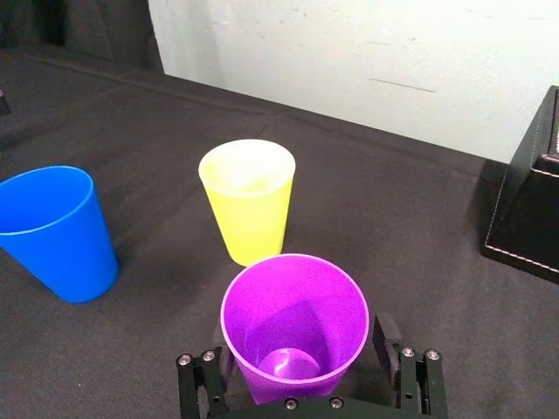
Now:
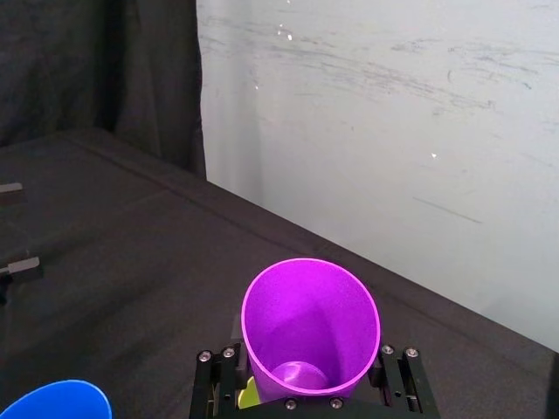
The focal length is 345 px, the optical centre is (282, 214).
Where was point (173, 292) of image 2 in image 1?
[142, 153]
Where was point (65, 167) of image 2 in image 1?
[17, 76]
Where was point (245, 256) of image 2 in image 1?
[208, 123]
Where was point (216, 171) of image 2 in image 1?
hidden
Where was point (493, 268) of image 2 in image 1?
[447, 135]
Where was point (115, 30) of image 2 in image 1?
out of view
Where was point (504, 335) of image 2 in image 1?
[443, 152]
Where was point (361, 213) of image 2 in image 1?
[323, 106]
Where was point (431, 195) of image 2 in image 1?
[385, 72]
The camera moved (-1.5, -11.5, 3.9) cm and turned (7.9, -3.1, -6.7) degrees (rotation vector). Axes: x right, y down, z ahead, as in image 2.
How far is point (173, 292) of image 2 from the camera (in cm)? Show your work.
Match in image 1: (142, 153)
Lens distortion: small
With the camera's turn undone = (142, 153) rotated by (-7.9, 3.1, 6.7) degrees = (170, 188)
Disparity in y = 188 - 292 = -104 px
Pixels from centre = 188 - 214 = -26 px
Depth = (focal length · move down - pixels from centre · move ahead) / disparity = (345 · (-11.5) - (-26) · 3.9) / (-104) = (-3967.5 - (-101.4)) / (-104) = -3866.1 / (-104) = 37.2 cm
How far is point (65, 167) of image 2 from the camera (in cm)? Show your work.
Match in image 1: (17, 76)
Lens distortion: small
With the camera's turn undone = (17, 76) rotated by (-7.9, 3.1, 6.7) degrees = (71, 106)
Disparity in y = 106 - 167 = -61 px
Pixels from centre = 106 - 214 = -108 px
Depth = (focal length · move down - pixels from centre · move ahead) / disparity = (345 · (-11.5) - (-108) · 3.9) / (-61) = (-3967.5 - (-421.2)) / (-61) = -3546.3 / (-61) = 58.1 cm
